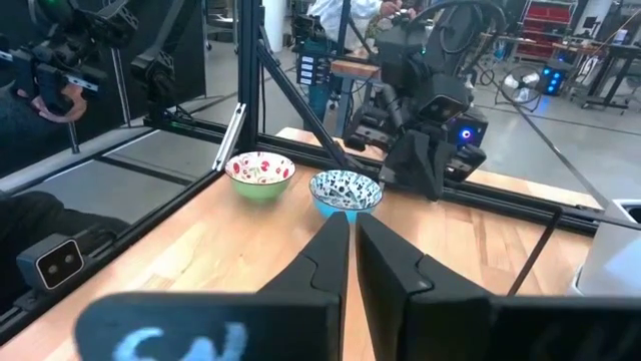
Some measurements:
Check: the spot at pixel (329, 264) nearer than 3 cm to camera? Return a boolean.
False
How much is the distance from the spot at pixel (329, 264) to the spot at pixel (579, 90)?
546.2 cm
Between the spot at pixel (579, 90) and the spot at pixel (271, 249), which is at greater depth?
The spot at pixel (579, 90)
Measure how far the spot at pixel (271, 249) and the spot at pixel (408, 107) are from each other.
29.2 cm
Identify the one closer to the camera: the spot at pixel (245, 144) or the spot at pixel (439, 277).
The spot at pixel (439, 277)
